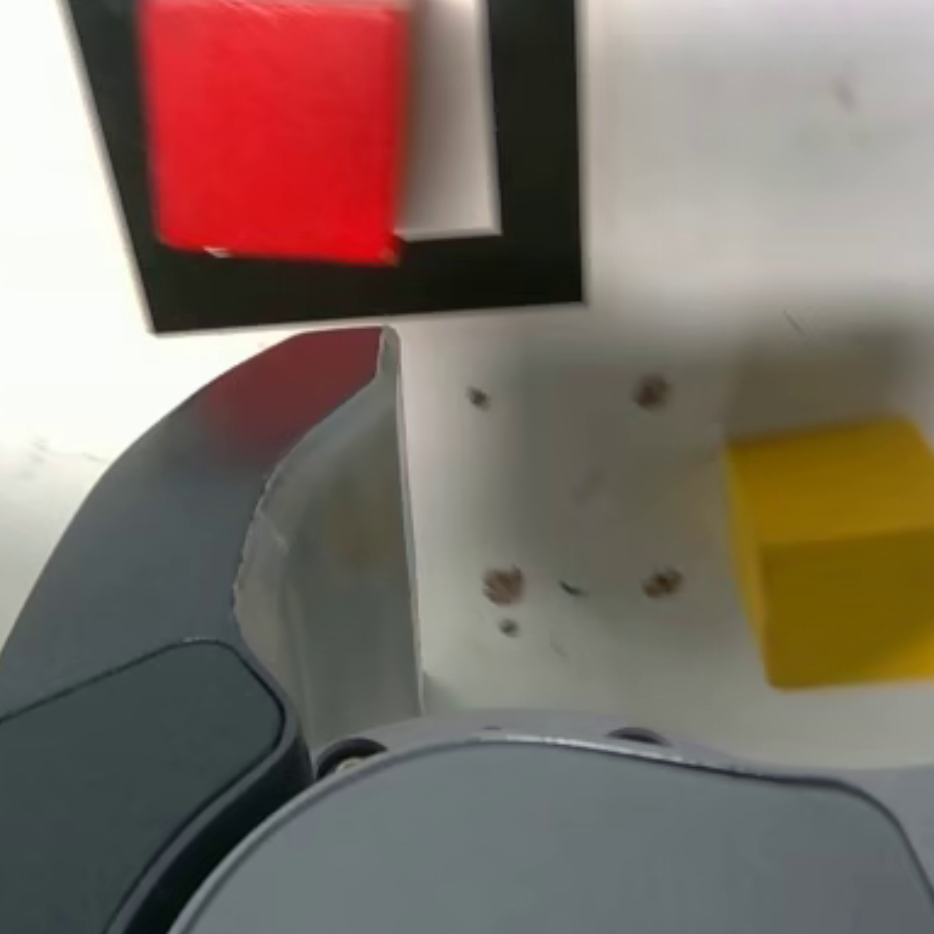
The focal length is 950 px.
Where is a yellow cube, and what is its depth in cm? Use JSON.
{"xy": [857, 533], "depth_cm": 18.1}
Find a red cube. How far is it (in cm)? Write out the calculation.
Position in the image: (278, 71)
Edge pixels: (147, 104), (404, 122)
Apparent span = √((404 - 147)² + (122 - 104)²) = 258 px
Real span ≈ 4.1 cm
Distance = focal length · real span / apparent span = 950 · 4.1 / 258 = 15.1 cm
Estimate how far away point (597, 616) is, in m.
0.247
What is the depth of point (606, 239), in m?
0.195
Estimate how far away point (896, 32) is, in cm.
17.0
